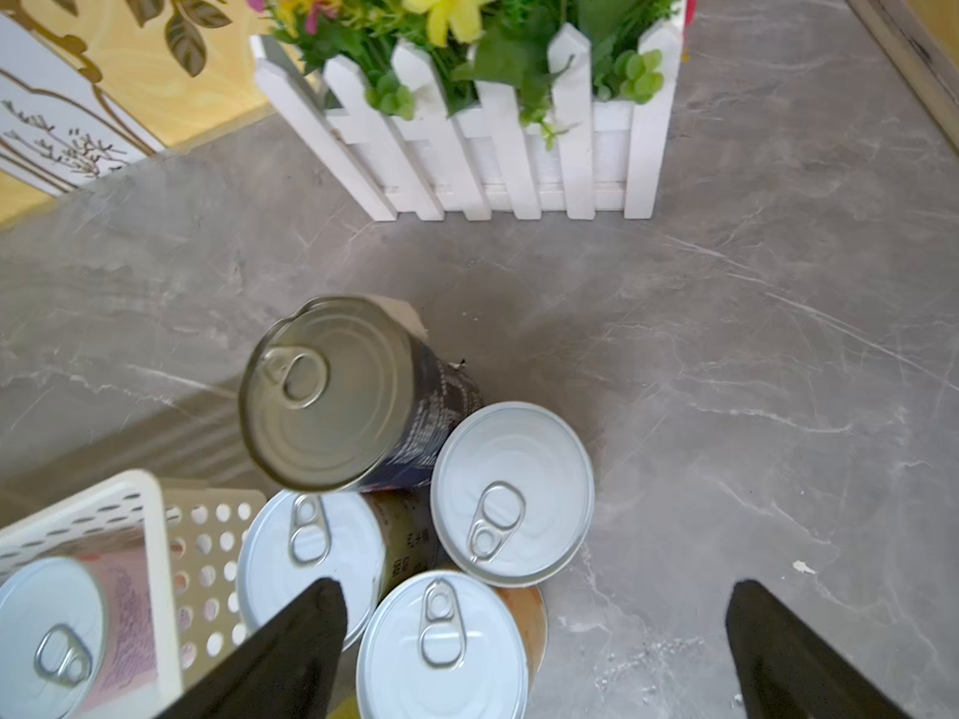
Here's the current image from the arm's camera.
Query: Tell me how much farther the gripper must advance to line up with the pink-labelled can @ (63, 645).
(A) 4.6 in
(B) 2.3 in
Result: (B) 2.3 in
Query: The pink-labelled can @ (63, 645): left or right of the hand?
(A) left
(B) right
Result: (A) left
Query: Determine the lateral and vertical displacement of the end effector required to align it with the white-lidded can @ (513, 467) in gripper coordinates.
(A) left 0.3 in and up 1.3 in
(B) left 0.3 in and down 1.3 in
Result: (B) left 0.3 in and down 1.3 in
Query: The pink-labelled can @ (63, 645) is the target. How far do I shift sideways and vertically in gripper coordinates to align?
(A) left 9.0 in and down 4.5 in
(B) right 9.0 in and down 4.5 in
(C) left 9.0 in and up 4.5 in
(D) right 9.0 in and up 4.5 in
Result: (A) left 9.0 in and down 4.5 in
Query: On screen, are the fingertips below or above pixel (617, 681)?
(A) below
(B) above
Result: (B) above
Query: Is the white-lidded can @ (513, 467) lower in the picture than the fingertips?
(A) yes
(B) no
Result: (B) no
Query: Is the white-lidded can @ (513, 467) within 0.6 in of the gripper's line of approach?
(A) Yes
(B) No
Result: (B) No
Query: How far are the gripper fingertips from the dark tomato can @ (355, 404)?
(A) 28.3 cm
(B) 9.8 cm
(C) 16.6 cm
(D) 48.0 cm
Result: (B) 9.8 cm
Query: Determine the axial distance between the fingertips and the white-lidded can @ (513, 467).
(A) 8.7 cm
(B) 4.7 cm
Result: (A) 8.7 cm
